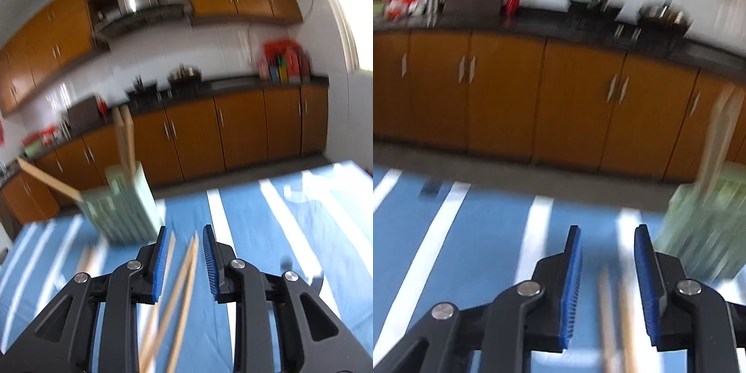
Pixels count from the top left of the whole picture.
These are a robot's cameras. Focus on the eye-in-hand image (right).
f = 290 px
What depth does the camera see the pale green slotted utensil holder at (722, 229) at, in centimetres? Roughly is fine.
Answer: 27 cm
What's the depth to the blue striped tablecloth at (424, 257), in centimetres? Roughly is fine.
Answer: 32 cm
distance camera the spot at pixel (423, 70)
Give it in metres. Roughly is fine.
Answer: 1.30 m
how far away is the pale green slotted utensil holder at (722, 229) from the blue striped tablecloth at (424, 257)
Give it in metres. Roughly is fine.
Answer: 0.35 m
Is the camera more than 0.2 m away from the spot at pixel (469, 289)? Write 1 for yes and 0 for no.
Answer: 1
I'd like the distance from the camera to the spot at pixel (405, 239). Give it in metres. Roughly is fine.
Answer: 0.33 m
